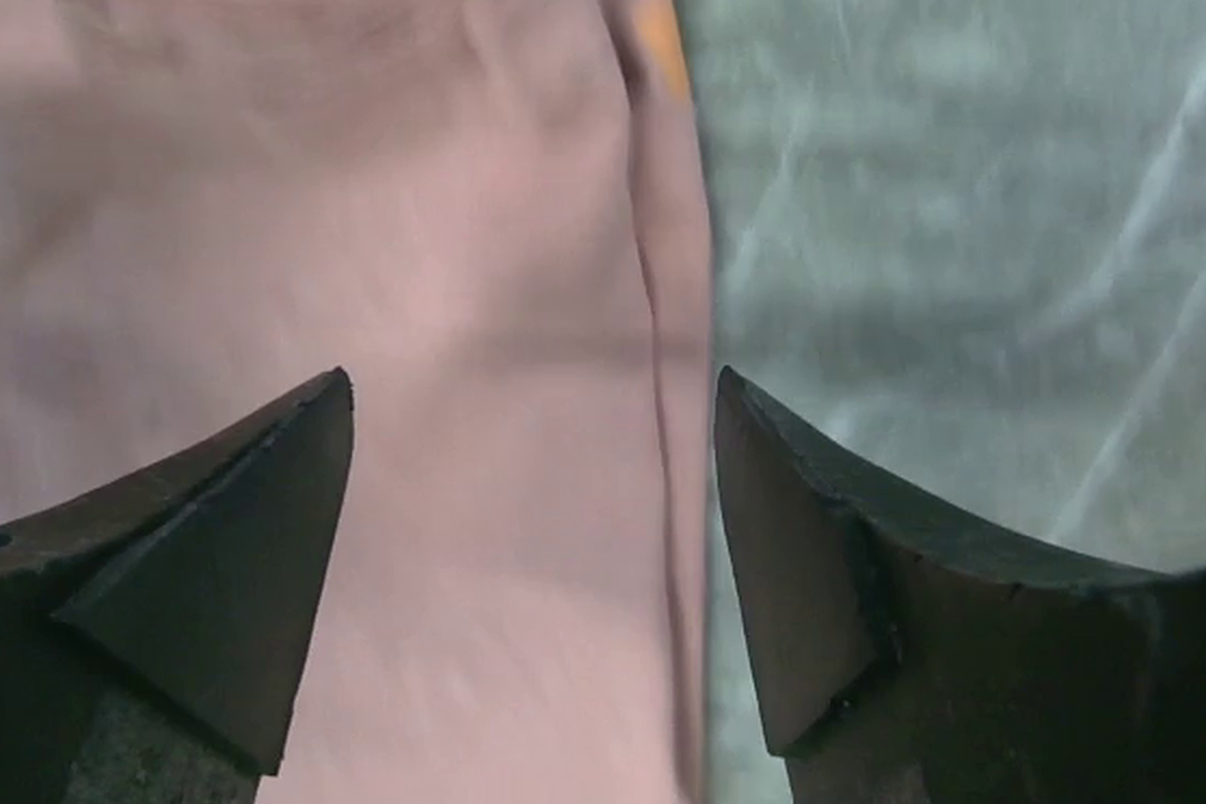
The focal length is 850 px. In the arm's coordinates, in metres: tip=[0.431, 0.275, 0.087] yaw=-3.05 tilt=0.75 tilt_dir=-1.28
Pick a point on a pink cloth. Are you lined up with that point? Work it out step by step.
Pink cloth: at (262, 83)
Where the gripper would land if it went straight down: (590, 324)
Gap right in the picture ≈ -0.085 m
Gap up in the picture ≈ 0.061 m
Picture right, in the arm's axes = (cos(yaw), sin(yaw)) = (cos(-3.05), sin(-3.05)) = (-0.996, -0.091)
Picture up, in the arm's axes = (-sin(yaw), cos(yaw)) = (0.091, -0.996)
Move = gap right × picture right + gap up × picture up = -0.085 × (-0.996, -0.091) + 0.061 × (0.091, -0.996) = (0.090, -0.053) m
New position = tip + move = (0.431, 0.275) + (0.090, -0.053) = (0.521, 0.222) m
Length of the move = √(0.090² + (-0.053)²) = 0.104 m
Lined up (within 0.02 m)? 0.104 ≥ 0.02, so no
